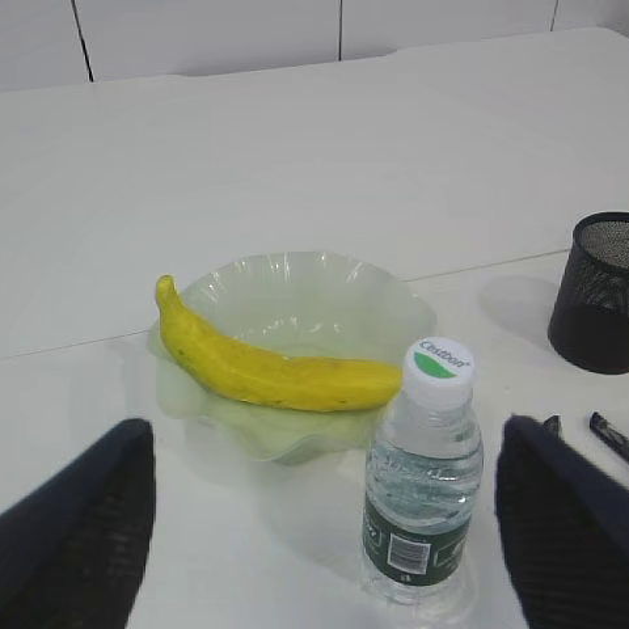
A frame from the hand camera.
Taken left-right from the claw, the plate located at (288, 288) is located one inch to the left.
Depth-wise, along the approach, the plate located at (288, 288) lies in front of the fingers by seventeen inches.
For the fingertips to be even with the bottle located at (421, 486), the arm must advance six inches.
The camera is separated from the banana located at (266, 372) by nineteen inches.
Relative to the gripper, the bottle located at (421, 486) is on the right.
